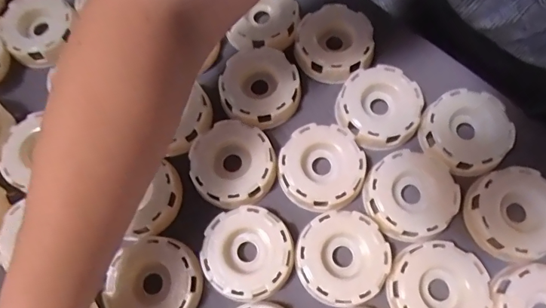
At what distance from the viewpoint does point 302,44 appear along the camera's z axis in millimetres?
352

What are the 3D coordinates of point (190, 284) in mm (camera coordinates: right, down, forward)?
(-57, 90, 292)

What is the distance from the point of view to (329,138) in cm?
32.3

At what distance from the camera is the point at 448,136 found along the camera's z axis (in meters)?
0.32

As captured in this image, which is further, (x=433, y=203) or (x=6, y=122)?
(x=6, y=122)

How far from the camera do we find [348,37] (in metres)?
0.36

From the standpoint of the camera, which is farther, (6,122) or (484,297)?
(6,122)

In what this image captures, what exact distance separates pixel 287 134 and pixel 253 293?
0.13 meters

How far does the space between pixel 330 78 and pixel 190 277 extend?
193mm

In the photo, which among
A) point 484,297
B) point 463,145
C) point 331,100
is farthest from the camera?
point 331,100

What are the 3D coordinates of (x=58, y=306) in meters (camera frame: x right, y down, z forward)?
(-0.106, 0.075, 0.208)

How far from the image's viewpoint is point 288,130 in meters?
0.35

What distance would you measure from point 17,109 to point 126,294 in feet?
0.65

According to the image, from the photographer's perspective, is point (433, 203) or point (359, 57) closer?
point (433, 203)

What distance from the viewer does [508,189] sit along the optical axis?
1.000 feet

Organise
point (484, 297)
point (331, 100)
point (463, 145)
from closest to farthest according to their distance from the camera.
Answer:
1. point (484, 297)
2. point (463, 145)
3. point (331, 100)

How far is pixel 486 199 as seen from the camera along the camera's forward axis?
11.94 inches

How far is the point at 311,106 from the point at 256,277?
0.15 meters

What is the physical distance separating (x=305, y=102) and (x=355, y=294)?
0.520 feet

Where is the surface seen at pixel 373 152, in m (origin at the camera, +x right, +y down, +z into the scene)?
(0.081, -0.001, 0.339)

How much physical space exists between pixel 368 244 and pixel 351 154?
6.8cm

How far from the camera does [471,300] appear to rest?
282mm

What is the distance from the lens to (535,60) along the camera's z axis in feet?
0.98
